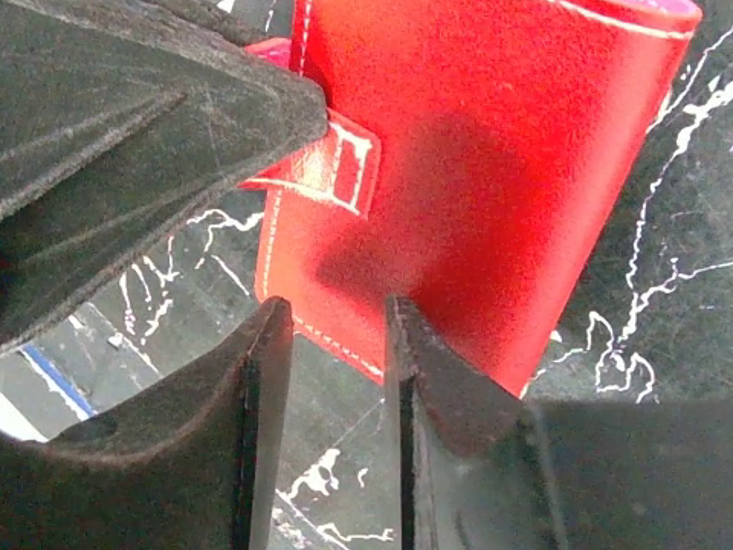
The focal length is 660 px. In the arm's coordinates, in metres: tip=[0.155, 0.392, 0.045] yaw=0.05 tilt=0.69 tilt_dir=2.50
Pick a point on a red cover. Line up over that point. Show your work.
Red cover: pixel (490, 49)
Where the gripper would land: (351, 295)
Error right in the picture ≈ 0.031 m
Error up in the picture ≈ 0.060 m
Picture right, in the arm's axes = (cos(yaw), sin(yaw)) = (cos(0.05), sin(0.05)) = (0.999, 0.050)
Picture up, in the arm's axes = (-sin(yaw), cos(yaw)) = (-0.050, 0.999)
Move = error right × picture right + error up × picture up = 0.031 × (0.999, 0.050) + 0.060 × (-0.050, 0.999) = (0.028, 0.061) m
New position = tip + move = (0.155, 0.392) + (0.028, 0.061) = (0.183, 0.453) m
Distance to move = √(0.028² + 0.061²) = 0.067 m
Lined up before moving (within 0.02 m)? 0.067 ≥ 0.02, so no
